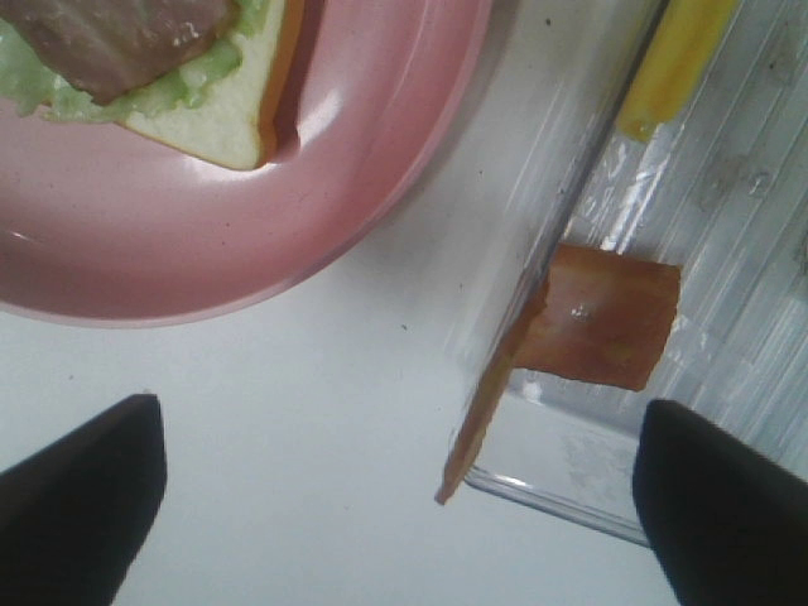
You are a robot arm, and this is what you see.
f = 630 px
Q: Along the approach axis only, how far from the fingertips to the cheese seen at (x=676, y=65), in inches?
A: 1.0
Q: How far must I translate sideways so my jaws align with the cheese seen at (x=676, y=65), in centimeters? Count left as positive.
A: -5.2
